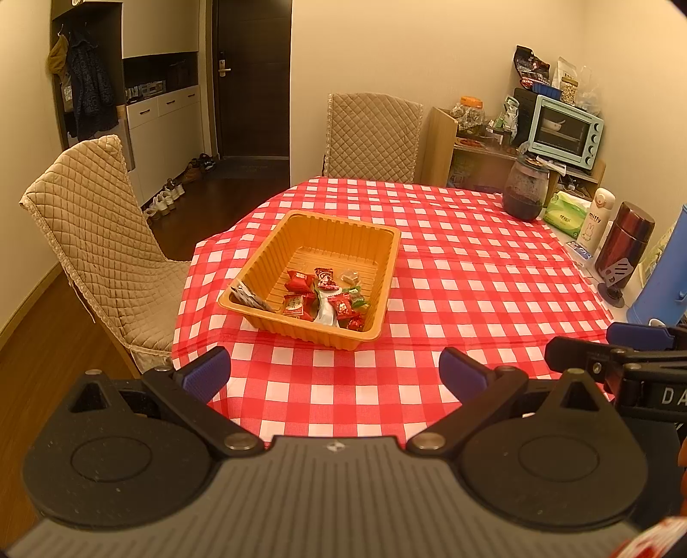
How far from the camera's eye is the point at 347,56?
1340mm

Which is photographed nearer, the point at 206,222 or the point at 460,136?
the point at 460,136

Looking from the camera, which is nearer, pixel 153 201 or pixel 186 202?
pixel 153 201

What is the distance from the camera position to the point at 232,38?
2.506m

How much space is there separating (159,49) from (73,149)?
2042 mm

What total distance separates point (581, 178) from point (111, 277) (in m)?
2.117

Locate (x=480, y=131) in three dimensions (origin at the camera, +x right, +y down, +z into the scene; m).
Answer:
(0.702, -0.674, 1.323)

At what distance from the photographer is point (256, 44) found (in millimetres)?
2543

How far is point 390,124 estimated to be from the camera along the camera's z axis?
134.1 centimetres

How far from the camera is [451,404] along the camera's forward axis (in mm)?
367

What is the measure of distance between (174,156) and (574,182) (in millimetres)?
3039

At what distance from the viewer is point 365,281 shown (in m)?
0.553

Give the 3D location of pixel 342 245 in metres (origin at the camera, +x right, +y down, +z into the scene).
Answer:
(0.015, -0.048, 0.603)

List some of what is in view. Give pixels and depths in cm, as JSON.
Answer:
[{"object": "orange tray", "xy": [388, 257], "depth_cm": 52.2}, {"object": "checked worktop", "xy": [472, 292], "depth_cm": 54.3}]

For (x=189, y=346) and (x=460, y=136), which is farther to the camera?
(x=460, y=136)

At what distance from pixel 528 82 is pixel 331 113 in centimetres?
101.2

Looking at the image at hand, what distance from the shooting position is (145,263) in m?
0.986

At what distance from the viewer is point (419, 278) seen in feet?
1.862
